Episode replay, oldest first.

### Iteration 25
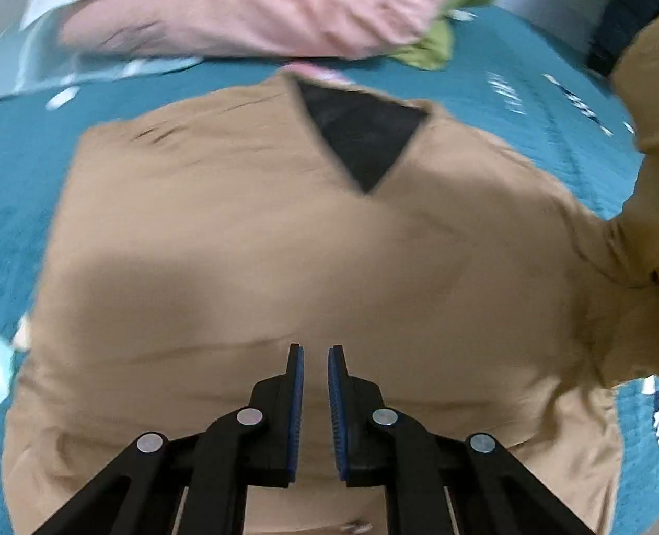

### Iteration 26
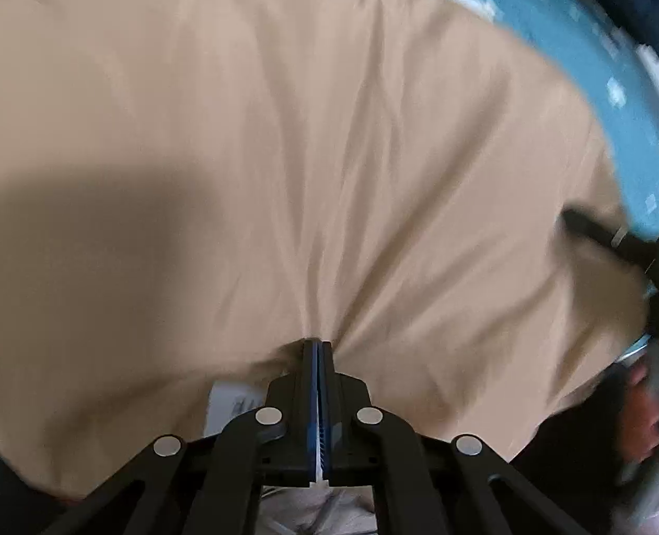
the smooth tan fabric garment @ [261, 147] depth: 119 mm
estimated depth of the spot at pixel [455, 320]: 133 mm
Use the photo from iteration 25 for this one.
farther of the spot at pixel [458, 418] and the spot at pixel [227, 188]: the spot at pixel [227, 188]
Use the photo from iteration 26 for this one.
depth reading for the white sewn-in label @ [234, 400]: 102 mm
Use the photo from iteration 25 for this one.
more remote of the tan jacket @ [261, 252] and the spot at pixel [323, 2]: the spot at pixel [323, 2]
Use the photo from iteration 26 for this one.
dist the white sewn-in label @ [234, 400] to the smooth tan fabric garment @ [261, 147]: 96 mm
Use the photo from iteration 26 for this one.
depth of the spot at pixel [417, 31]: 148 mm
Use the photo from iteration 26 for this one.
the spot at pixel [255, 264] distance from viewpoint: 118 mm
